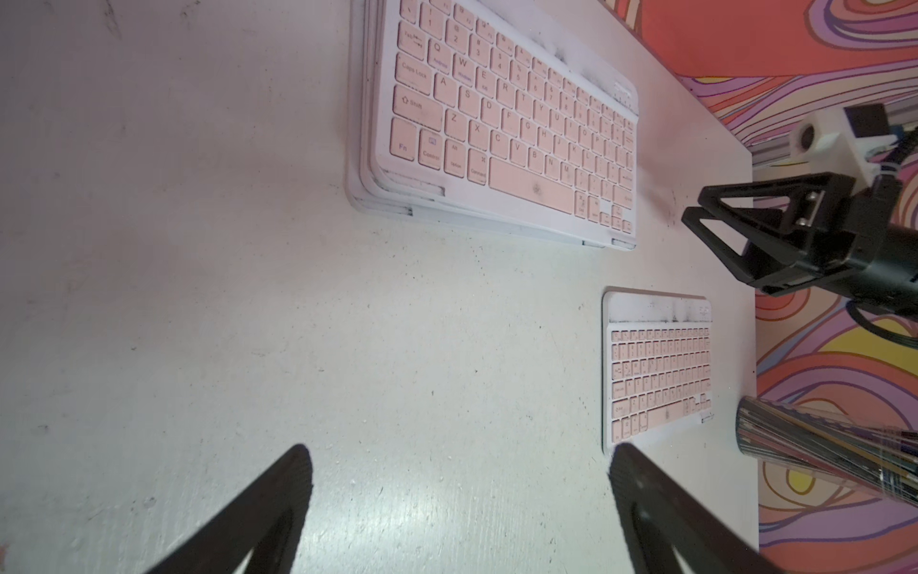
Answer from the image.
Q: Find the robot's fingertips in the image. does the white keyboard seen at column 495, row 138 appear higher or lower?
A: higher
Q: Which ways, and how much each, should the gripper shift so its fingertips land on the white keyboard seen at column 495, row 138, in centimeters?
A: 2.2 centimetres right, 7.2 centimetres up and 16.1 centimetres forward
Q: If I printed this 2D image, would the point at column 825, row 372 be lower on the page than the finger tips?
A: no
